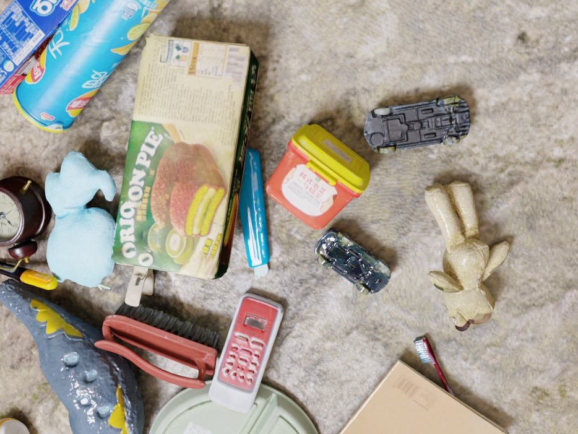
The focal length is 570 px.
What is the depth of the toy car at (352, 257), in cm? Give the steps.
Edges: (319, 239), (385, 286)
True size parallel to the image plane ≈ 9.0 cm
Apparent size = √((385 − 319)² + (286 − 239)²) = 81 px
Distance = focal length × true size / apparent size = 570 × 9.0 / 81 = 63.3 cm
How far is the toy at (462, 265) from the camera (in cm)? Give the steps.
Edges: (456, 180), (463, 331)
True size parallel to the image plane ≈ 15.8 cm
Apparent size = √((463 − 456)² + (331 − 180)²) = 151 px
Distance = focal length × true size / apparent size = 570 × 15.8 / 151 = 59.6 cm
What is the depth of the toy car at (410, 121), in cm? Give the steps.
Edges: (363, 134), (470, 116)
True size parallel to the image plane ≈ 11.1 cm
Apparent size = √((470 − 363)² + (134 − 116)²) = 109 px
Distance = focal length × true size / apparent size = 570 × 11.1 / 109 = 58.0 cm
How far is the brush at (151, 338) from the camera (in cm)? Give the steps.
Edges: (103, 323), (215, 365)
True size parallel to the image plane ≈ 14.3 cm
Apparent size = √((215 − 103)² + (365 − 323)²) = 120 px
Distance = focal length × true size / apparent size = 570 × 14.3 / 120 = 67.9 cm
